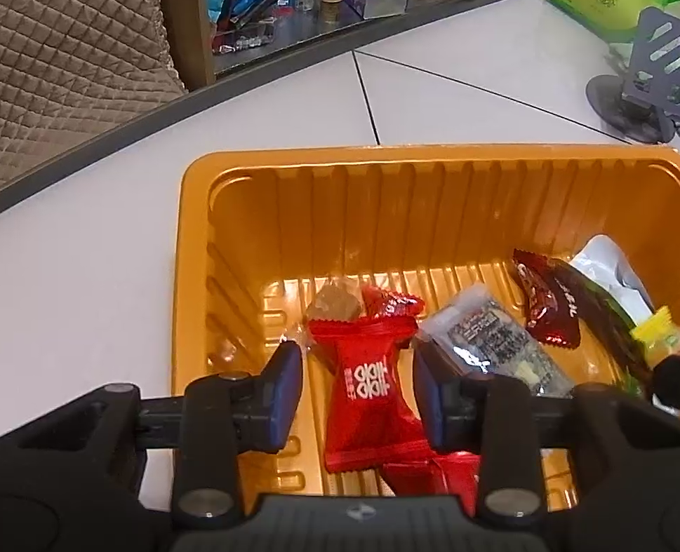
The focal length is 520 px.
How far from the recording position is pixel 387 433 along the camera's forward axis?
0.697ft

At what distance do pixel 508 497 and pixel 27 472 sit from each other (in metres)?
0.068

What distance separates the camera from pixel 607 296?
243 millimetres

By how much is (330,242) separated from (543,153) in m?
0.116

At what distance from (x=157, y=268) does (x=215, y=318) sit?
0.306 ft

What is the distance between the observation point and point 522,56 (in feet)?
1.337

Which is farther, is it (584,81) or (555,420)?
(584,81)

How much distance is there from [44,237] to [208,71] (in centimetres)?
64.4

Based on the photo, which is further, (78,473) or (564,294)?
(564,294)

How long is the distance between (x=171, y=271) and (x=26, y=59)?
2.299ft

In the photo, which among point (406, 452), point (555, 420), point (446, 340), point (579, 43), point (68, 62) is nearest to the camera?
point (555, 420)

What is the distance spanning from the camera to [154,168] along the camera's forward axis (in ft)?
1.005

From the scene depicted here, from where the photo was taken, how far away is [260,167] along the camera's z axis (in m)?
0.225

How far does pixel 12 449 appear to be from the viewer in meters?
0.068

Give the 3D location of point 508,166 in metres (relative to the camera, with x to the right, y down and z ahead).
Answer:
(0.081, -0.052, 0.240)

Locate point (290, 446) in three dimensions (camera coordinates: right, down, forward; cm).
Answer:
(-2.2, 7.5, 22.2)

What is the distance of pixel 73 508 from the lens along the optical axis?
0.190 ft

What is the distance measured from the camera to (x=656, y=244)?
26.6 cm

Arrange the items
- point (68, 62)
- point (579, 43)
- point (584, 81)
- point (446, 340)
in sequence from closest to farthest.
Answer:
1. point (446, 340)
2. point (584, 81)
3. point (579, 43)
4. point (68, 62)

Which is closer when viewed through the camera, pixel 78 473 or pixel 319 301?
pixel 78 473

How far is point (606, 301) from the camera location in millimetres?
243

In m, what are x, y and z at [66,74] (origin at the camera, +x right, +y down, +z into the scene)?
(-0.480, -0.336, 0.770)

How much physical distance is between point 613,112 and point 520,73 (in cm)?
8.5
